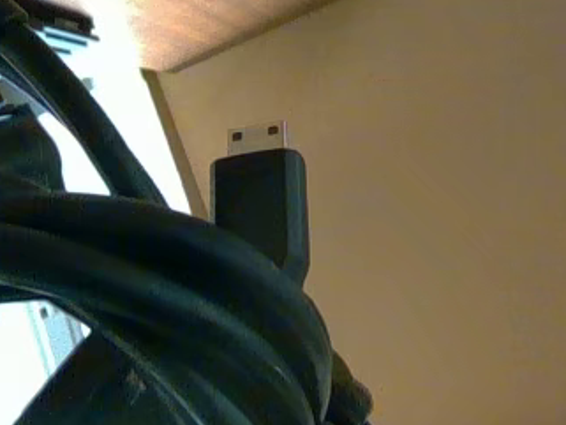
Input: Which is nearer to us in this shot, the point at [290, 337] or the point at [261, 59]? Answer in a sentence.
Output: The point at [290, 337] is nearer.
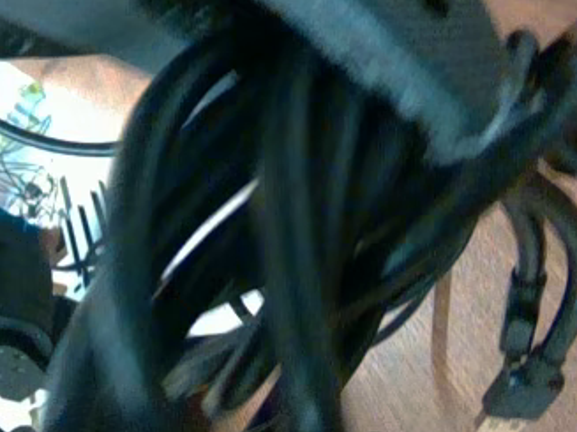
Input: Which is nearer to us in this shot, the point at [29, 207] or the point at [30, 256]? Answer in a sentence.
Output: The point at [30, 256] is nearer.
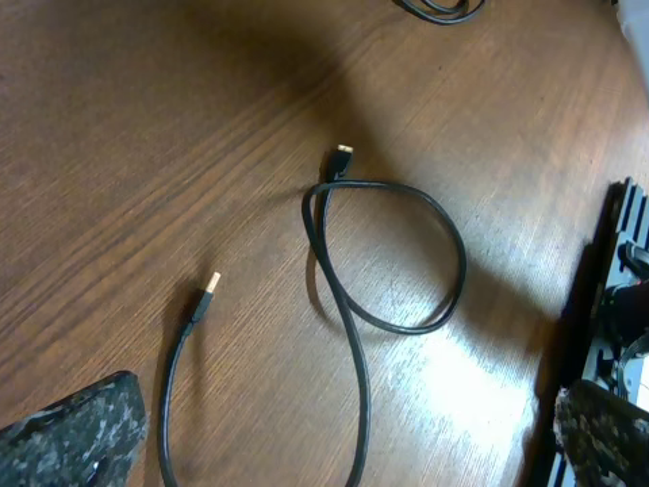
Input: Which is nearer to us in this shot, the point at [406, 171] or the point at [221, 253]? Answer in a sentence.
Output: The point at [221, 253] is nearer.
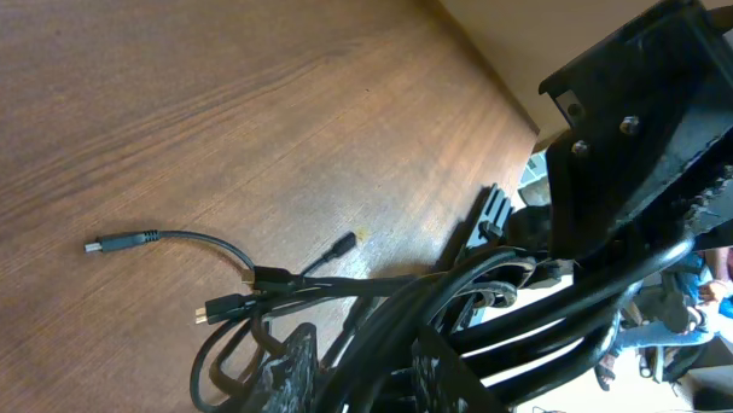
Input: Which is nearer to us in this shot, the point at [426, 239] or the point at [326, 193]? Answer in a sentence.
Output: The point at [326, 193] is nearer.
